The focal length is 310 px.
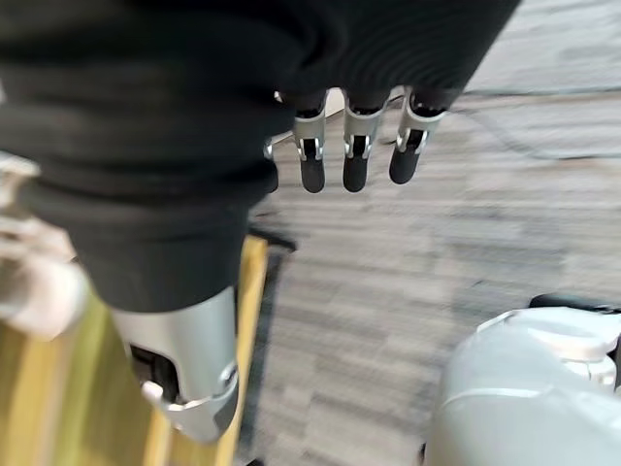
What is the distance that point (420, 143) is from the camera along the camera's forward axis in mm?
166

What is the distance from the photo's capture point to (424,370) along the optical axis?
0.59 m

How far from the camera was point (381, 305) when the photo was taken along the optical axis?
65.1 cm

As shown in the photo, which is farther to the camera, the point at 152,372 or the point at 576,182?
the point at 576,182

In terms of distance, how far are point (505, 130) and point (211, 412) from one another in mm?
747

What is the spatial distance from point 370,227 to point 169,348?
0.66 metres

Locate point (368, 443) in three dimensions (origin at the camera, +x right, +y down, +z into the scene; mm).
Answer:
(143, 392, 607)

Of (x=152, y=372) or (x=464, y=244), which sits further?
(x=464, y=244)

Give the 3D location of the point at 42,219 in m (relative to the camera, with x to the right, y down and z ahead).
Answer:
(-0.048, -0.005, 0.057)

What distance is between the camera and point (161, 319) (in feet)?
0.20

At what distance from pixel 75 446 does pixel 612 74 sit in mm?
1028

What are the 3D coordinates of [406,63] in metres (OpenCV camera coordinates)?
(0.023, -0.038, 0.063)

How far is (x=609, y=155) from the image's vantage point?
0.54 metres

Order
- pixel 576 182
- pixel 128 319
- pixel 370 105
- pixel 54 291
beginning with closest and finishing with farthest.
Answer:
1. pixel 128 319
2. pixel 370 105
3. pixel 54 291
4. pixel 576 182

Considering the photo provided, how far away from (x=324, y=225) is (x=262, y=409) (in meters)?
0.46

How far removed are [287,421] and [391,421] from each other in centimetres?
23.1

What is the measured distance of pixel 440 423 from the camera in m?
0.19

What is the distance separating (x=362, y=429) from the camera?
0.62m

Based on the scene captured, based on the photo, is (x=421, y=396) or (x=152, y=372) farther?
(x=421, y=396)

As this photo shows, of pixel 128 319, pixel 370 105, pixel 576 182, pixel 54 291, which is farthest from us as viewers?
pixel 576 182

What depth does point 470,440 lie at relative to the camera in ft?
0.55

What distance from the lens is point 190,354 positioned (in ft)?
0.23

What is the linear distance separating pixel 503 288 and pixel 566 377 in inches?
16.60
